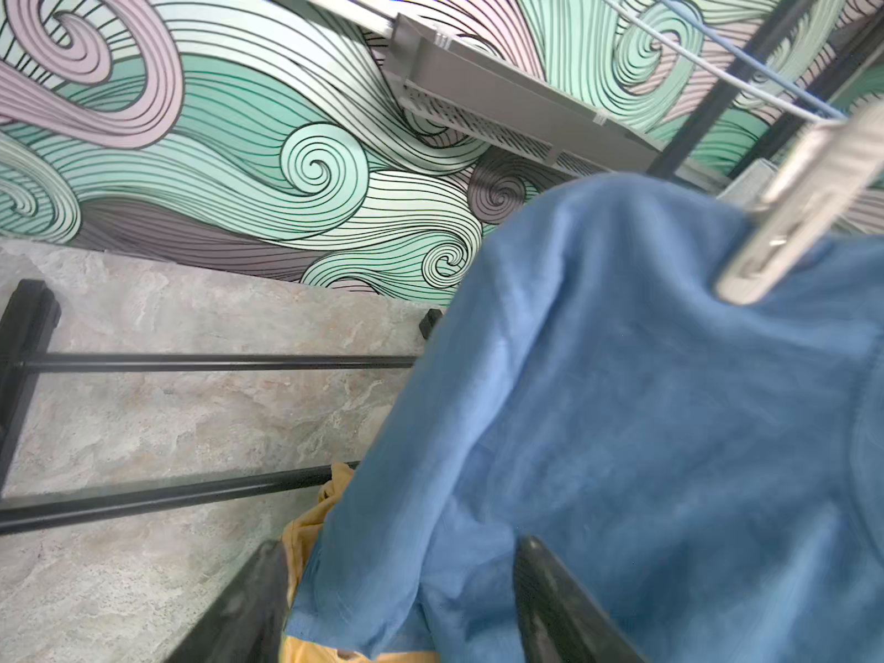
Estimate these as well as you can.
**How far is the clothespin located at (817,190) displaced vertically from the end effector's aim, in the end effector frame?
Options: down: 7.5 cm | up: 7.5 cm**
up: 7.5 cm

**Compute the lateral displacement of the clothespin located at (817,190) from the center of the fingertips.
Options: right: 12.4 cm | left: 12.4 cm**
right: 12.4 cm

**Looking down the gripper's axis, how far ahead of the tips is the clothespin located at (817,190)?
Options: 2.5 cm | 25.5 cm | 5.5 cm | 11.8 cm**
5.5 cm

